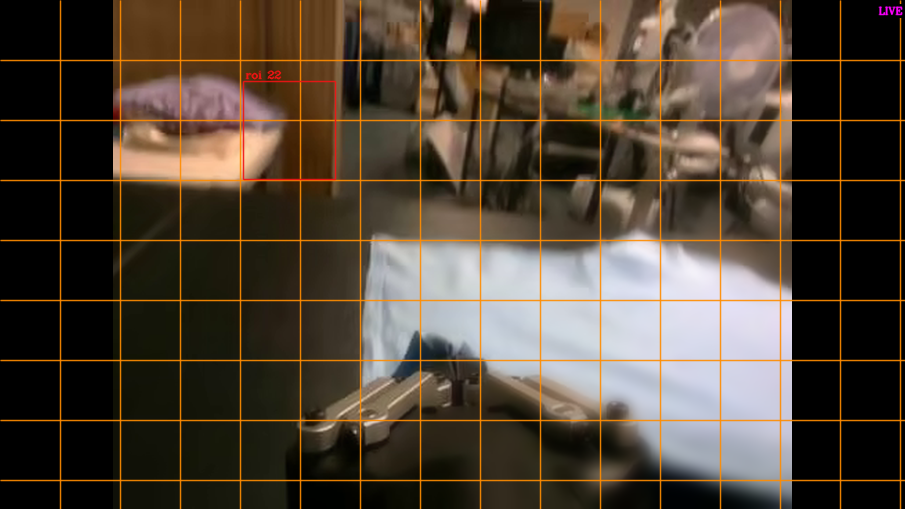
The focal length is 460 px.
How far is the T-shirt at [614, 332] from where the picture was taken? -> Close to 46.2 cm.
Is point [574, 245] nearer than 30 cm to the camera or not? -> No.
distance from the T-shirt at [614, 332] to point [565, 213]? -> Around 291.8 cm, point to point.
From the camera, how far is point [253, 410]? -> It's roughly 29.8 cm from the lens.
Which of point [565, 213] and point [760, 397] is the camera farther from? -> The more distant is point [565, 213].
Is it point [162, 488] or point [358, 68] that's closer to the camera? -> Point [162, 488].
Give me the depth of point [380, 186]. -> Depth: 319.6 cm.
